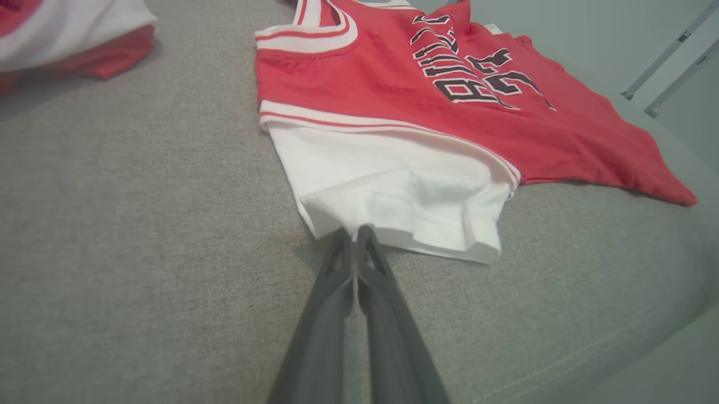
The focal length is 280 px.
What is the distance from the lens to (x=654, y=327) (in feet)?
0.587

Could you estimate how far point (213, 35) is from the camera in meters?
0.197

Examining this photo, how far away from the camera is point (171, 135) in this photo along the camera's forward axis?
13.4 cm

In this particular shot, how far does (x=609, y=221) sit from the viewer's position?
20.3 cm

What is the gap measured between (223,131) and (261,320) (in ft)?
0.314

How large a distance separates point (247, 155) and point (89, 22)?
0.098 m

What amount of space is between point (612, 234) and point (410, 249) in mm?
173

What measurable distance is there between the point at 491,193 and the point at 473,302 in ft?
0.193

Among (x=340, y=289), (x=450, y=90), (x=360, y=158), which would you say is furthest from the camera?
(x=450, y=90)

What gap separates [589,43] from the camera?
34.47 inches

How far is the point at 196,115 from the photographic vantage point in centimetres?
14.5

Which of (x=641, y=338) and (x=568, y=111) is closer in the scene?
(x=641, y=338)

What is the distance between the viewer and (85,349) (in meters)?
0.085

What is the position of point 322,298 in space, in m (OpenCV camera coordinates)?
(-0.009, 0.026, 0.070)

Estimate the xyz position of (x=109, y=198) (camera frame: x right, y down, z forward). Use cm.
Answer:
(-10.1, 0.2, 10.9)

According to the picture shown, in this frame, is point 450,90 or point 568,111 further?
point 568,111

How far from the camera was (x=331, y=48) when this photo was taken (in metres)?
0.201
